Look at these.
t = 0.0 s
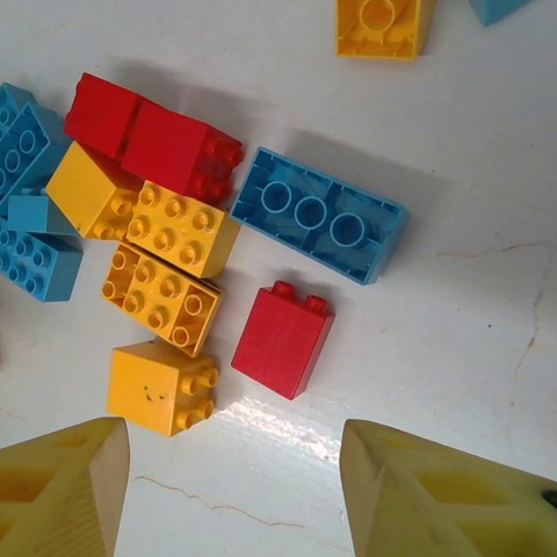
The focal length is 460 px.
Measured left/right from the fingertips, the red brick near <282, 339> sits 2 centimeters right.
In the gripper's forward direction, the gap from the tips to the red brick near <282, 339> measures 9 centimeters.
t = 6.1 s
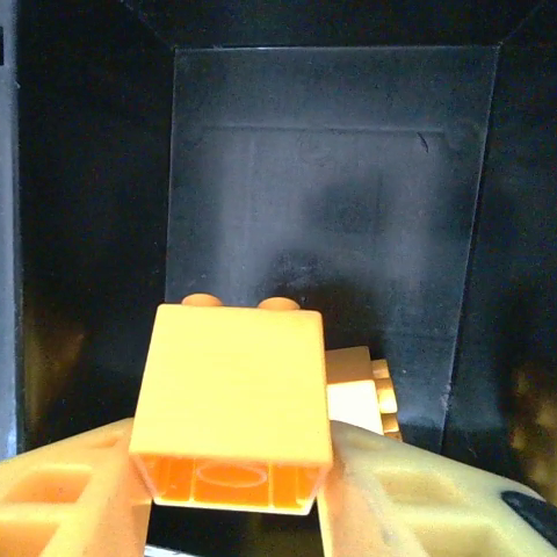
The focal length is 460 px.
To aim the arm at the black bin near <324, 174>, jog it 3 centimeters right and 4 centimeters up.
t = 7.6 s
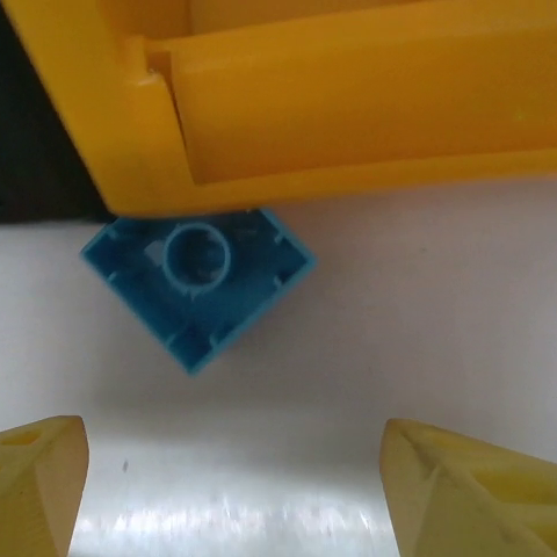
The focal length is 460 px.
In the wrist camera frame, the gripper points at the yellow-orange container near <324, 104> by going up.
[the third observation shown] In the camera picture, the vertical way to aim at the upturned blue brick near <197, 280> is up.
